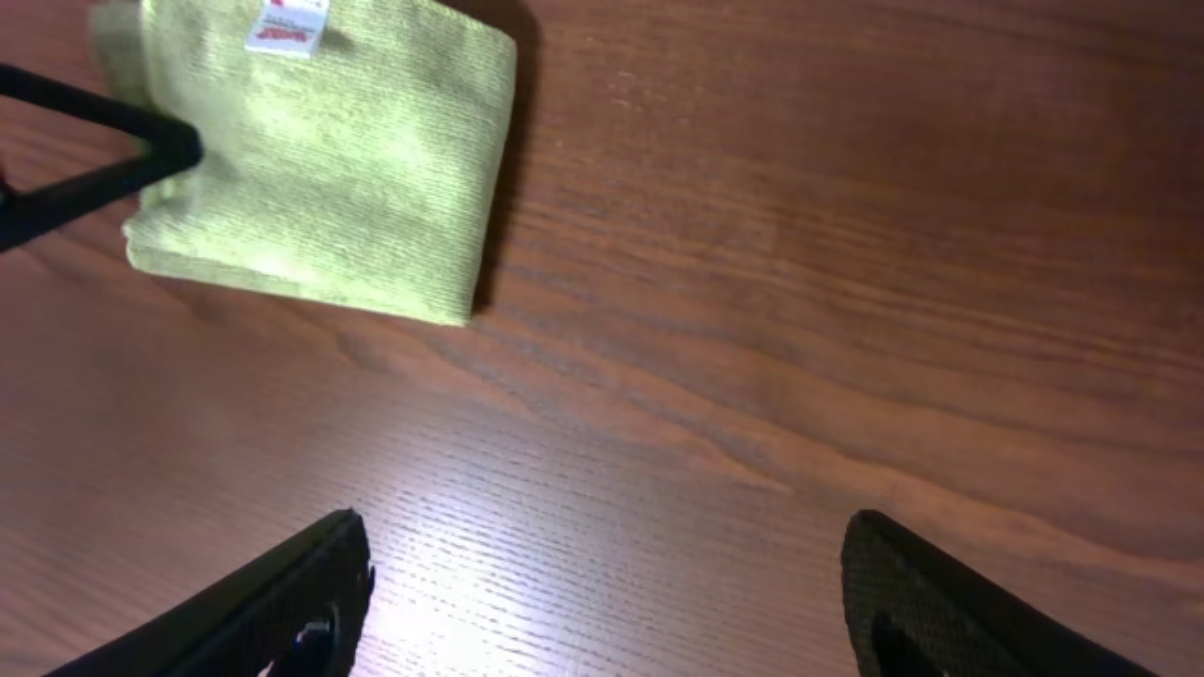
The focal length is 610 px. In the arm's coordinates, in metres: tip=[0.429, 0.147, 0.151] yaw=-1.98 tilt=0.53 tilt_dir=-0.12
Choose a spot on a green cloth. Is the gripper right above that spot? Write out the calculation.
Green cloth: at (328, 209)
Spot straight below the gripper: (661, 451)
Offset right in the image ≈ -0.135 m
Offset up in the image ≈ 0.097 m
Image right, in the arm's axes = (cos(yaw), sin(yaw)) = (cos(-1.98), sin(-1.98)) = (-0.398, -0.917)
Image up, in the arm's axes = (-sin(yaw), cos(yaw)) = (0.917, -0.398)
Move = offset right × image right + offset up × image up = -0.135 × (-0.398, -0.917) + 0.097 × (0.917, -0.398) = (0.143, 0.085) m
Target = tip + move = (0.429, 0.147) + (0.143, 0.085) = (0.572, 0.232) m
Length of the move = √(0.143² + 0.085²) = 0.166 m
Lined up (within 0.02 m)? 0.166 ≥ 0.02, so no
